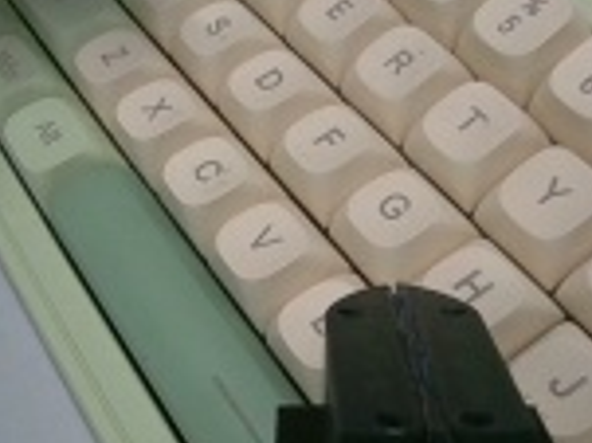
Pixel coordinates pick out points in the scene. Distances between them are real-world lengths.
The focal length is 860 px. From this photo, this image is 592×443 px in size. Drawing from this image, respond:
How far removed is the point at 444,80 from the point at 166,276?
0.057 meters

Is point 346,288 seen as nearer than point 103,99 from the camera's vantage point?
Yes

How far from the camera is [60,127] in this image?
16.4cm

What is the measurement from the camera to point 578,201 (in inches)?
4.91

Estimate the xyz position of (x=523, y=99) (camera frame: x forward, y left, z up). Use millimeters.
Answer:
(141, -37, 20)

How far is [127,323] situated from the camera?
137 mm

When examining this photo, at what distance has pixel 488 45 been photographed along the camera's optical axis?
0.475 ft

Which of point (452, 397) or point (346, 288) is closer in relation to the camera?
point (452, 397)

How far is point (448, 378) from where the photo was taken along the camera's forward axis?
81 mm

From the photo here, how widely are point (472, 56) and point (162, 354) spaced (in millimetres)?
72

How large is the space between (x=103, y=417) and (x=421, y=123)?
2.75 inches

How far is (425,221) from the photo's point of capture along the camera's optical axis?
0.130 meters

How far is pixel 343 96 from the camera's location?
0.157 m

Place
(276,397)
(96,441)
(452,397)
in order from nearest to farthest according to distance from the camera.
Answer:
1. (452,397)
2. (276,397)
3. (96,441)

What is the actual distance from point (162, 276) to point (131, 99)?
4.0 cm

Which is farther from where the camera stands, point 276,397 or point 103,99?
point 103,99

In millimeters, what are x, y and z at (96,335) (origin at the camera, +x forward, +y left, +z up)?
(140, 33, -19)

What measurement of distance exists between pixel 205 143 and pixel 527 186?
56mm

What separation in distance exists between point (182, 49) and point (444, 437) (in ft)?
0.378

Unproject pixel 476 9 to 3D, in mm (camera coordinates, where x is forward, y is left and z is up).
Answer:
(151, -31, 36)

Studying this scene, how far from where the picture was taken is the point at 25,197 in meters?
0.162

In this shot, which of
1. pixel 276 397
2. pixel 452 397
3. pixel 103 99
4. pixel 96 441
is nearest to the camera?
pixel 452 397

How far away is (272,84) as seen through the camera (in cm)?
15.5
